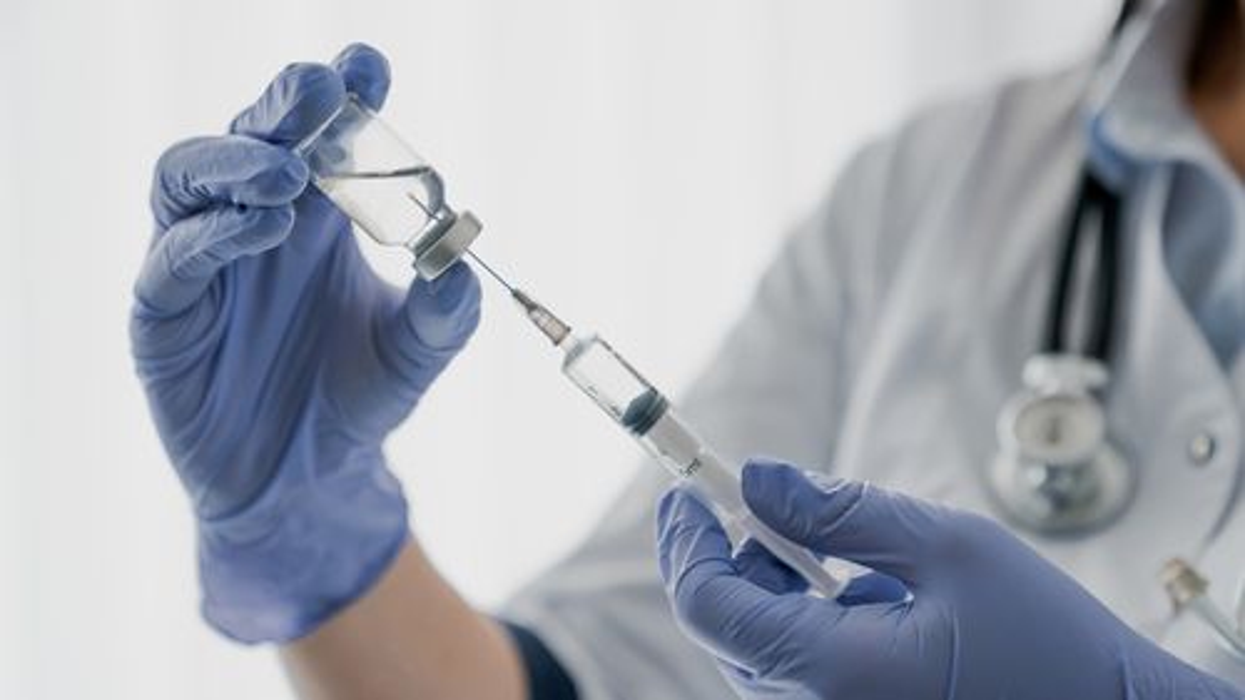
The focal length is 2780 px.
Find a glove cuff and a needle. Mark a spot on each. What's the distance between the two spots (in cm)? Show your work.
Glove cuff: at (302, 549), depth ≈ 93.2 cm
Needle: at (529, 305), depth ≈ 85.3 cm
Gap across the image ≈ 11.3 cm
Depth gap = 93.2 - 85.3 = 7.9 cm
Straight-line distance = √(gap across the image² + depth gap²) = √(11.3² + 7.9²) = 13.8 cm
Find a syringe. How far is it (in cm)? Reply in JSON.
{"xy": [663, 432], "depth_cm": 83.9}
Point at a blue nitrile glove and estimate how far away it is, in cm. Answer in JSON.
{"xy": [282, 359], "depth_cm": 92.1}
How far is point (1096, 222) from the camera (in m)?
1.046
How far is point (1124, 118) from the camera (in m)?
1.026
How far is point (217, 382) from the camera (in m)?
0.903
